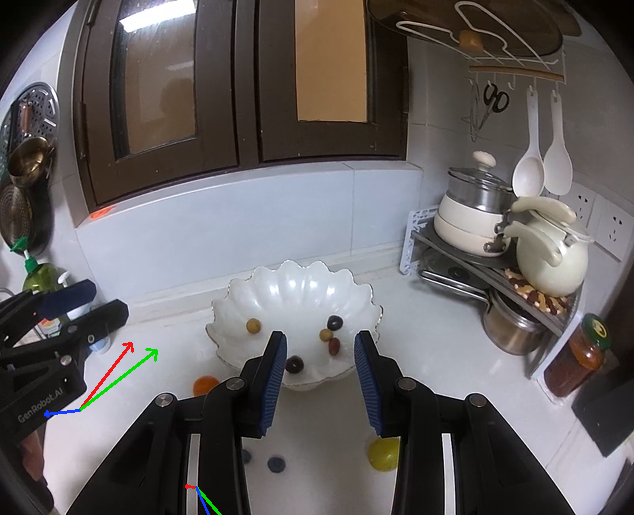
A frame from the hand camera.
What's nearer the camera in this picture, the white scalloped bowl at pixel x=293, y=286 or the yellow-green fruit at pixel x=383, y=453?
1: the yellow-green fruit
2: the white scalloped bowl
1: the yellow-green fruit
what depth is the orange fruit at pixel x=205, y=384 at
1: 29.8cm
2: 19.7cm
1: 29.8cm
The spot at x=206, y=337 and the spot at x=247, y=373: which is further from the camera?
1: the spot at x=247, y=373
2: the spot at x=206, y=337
2: the spot at x=206, y=337
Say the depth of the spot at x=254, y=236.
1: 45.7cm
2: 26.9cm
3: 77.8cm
1: 45.7cm
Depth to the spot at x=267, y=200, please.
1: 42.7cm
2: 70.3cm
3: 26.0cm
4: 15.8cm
1: 42.7cm
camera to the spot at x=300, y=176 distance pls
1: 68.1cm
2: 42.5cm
2: 42.5cm
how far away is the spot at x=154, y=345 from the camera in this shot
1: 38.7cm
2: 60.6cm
1: 38.7cm
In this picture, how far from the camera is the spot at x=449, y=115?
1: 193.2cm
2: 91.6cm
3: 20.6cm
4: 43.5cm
4: 43.5cm
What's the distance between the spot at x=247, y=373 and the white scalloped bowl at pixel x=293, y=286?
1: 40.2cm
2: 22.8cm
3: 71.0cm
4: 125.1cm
1: 40.2cm
